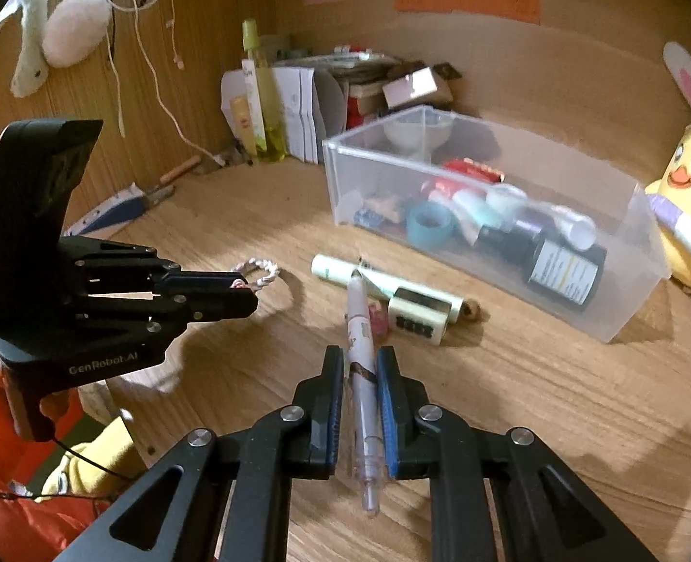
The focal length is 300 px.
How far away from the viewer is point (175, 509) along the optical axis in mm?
41

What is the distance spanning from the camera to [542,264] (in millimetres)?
158

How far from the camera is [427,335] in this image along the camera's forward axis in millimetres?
167

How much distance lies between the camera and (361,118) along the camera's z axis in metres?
0.354

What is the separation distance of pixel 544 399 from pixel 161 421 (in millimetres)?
226

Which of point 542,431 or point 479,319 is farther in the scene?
point 479,319

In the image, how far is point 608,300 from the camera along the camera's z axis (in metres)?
0.132

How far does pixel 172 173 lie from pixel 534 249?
0.506m

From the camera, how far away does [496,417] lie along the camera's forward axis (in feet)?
0.431

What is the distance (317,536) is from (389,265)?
0.185m

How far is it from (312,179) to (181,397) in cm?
27.8

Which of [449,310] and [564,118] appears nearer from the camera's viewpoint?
[449,310]

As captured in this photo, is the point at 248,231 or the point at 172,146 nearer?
the point at 248,231

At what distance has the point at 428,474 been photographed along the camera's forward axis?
63 mm

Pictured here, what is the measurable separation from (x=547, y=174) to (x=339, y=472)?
12.27 inches

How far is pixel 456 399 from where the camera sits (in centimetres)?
14.3

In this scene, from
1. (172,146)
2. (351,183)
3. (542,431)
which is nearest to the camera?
(542,431)

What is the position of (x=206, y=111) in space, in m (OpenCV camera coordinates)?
(-0.240, -0.290, 0.412)

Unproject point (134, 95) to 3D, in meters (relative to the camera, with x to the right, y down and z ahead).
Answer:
(-0.317, -0.275, 0.296)

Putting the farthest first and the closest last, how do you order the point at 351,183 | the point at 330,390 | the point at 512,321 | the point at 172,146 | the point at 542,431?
the point at 172,146 > the point at 351,183 > the point at 512,321 > the point at 542,431 > the point at 330,390

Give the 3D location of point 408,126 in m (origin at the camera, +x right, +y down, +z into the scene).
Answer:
(0.065, -0.164, 0.282)

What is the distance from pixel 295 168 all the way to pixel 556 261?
0.331 m

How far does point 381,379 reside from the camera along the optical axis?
0.327 feet
